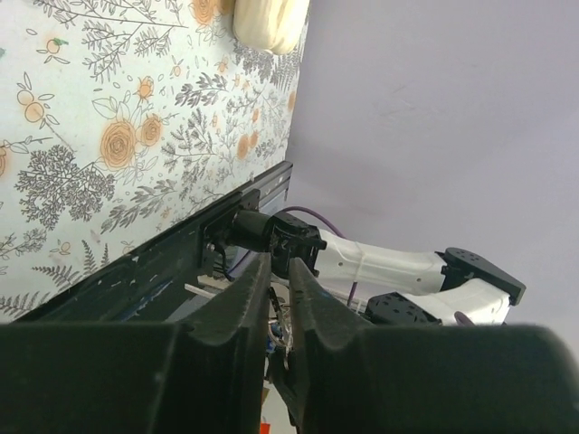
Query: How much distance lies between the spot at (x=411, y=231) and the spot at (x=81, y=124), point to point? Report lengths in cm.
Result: 68
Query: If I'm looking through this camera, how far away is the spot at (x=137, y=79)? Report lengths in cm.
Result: 29
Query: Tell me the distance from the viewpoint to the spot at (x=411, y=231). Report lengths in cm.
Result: 77
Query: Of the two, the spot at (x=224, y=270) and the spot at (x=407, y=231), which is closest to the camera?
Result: spot at (x=224, y=270)
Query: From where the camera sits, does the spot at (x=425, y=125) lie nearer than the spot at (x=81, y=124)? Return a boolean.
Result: false
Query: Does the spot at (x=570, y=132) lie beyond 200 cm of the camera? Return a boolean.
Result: false
